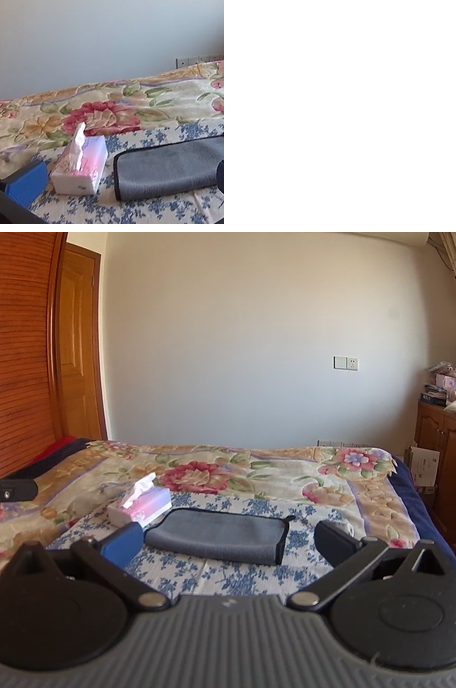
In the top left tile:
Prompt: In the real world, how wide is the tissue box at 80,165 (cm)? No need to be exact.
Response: Approximately 10 cm.

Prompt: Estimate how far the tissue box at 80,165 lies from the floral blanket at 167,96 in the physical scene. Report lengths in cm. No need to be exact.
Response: Approximately 54 cm.

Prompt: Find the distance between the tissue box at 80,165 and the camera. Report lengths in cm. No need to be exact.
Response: Approximately 52 cm.

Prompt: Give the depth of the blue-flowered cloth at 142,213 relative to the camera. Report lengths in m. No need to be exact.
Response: Approximately 0.45 m.

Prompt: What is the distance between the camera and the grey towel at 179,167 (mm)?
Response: Approximately 557 mm.

